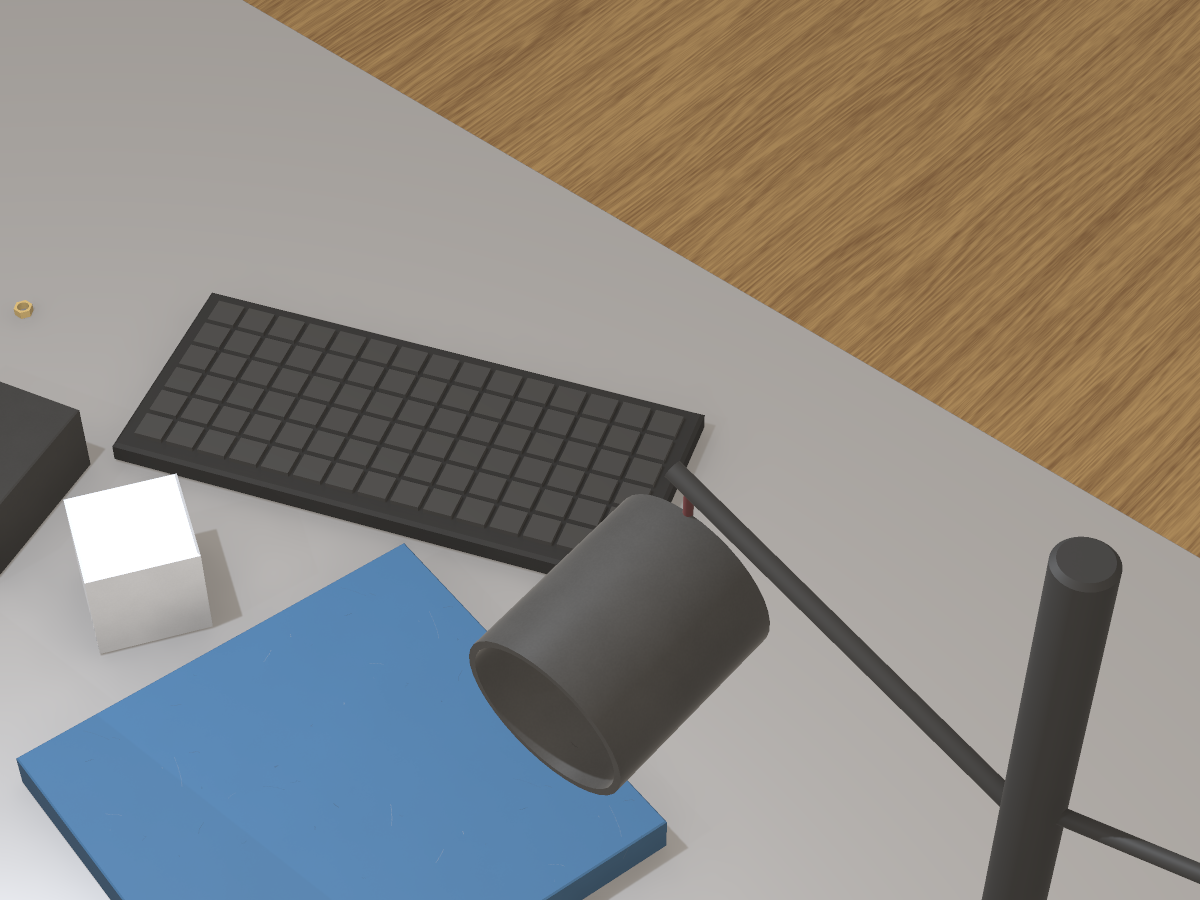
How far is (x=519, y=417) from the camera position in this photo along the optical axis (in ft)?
4.74

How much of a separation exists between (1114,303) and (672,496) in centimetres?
151.4

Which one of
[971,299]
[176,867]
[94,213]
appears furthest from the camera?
[971,299]

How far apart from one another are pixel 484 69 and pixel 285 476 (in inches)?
68.83

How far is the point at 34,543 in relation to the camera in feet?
4.60

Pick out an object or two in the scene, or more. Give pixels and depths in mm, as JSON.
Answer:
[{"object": "nut", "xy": [23, 306], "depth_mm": 1525}, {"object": "mug", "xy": [620, 643], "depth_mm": 902}]

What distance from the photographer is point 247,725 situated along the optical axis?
129.3cm

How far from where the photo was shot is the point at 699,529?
92.5cm

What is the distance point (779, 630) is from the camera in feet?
4.47

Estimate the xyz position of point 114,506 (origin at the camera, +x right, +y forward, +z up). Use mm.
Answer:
(-250, 1341, -29)

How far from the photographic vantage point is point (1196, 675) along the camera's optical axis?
52.87 inches

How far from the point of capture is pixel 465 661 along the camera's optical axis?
1321mm

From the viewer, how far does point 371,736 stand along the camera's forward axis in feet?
4.23

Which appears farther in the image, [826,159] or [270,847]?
[826,159]

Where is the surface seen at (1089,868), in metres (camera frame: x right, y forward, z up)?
(0.237, 1.262, -0.203)

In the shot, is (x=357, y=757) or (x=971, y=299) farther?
(x=971, y=299)

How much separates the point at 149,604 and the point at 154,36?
50.9cm
